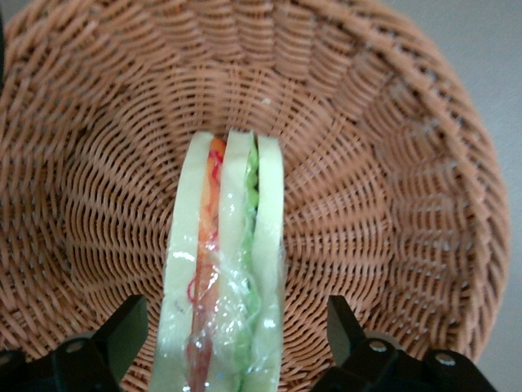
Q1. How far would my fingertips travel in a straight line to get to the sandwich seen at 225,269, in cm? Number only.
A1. 3.2

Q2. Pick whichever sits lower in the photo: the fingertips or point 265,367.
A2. point 265,367

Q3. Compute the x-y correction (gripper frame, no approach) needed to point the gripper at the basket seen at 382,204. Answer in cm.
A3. right 8.3 and up 4.5

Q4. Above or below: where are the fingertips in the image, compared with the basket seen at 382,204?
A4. below

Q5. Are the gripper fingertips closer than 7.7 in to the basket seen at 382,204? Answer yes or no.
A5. yes

